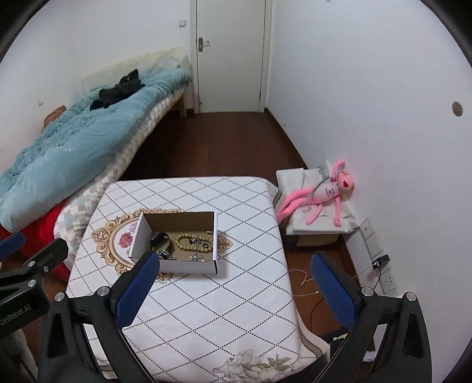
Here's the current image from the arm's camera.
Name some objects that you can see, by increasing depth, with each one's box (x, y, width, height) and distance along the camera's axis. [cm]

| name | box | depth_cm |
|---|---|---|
| silver jewelry | [158, 250, 20, 11] | 36.9 |
| beaded bracelet | [176, 233, 37, 20] | 40.1 |
| white cardboard box | [130, 212, 88, 62] | 41.1 |
| black power adapter | [371, 254, 19, 16] | 47.9 |
| pink panther plush toy | [276, 160, 79, 67] | 72.2 |
| black clothing | [90, 69, 55, 41] | 116.6 |

